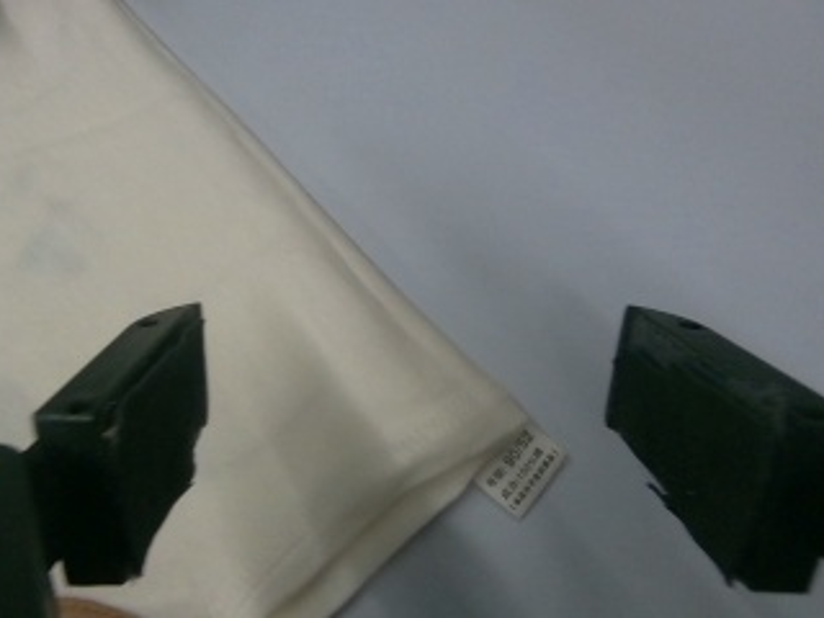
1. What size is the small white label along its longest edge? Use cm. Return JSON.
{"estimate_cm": 1.9}
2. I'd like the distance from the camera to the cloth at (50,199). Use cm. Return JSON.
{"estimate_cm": 18.0}
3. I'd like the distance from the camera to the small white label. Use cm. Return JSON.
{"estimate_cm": 12.8}
